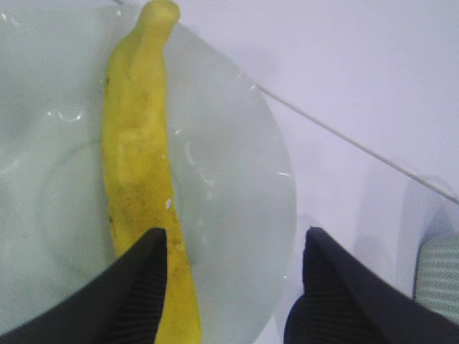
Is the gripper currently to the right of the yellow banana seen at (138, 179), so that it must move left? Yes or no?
Yes

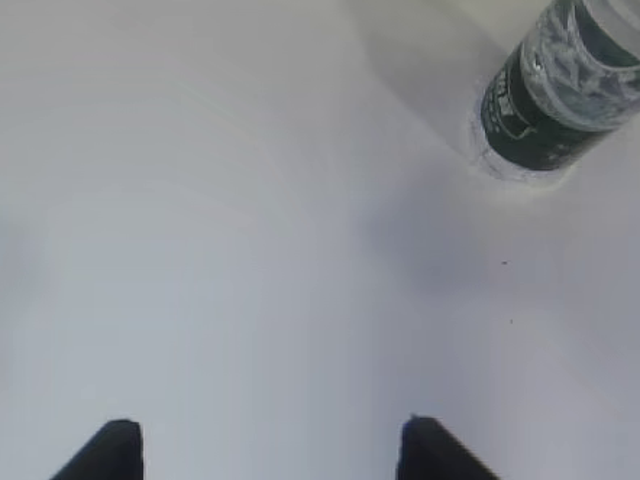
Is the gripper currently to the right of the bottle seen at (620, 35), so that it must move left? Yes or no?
No

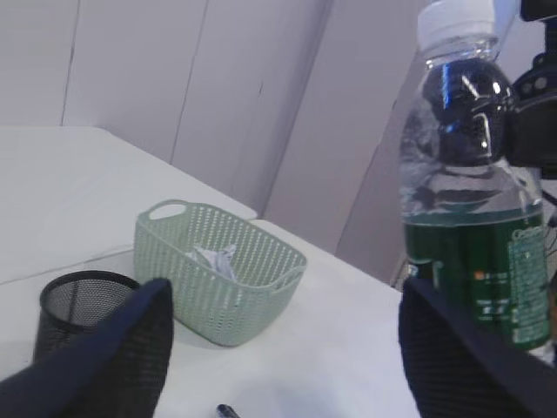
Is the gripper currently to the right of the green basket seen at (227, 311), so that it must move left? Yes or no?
Yes

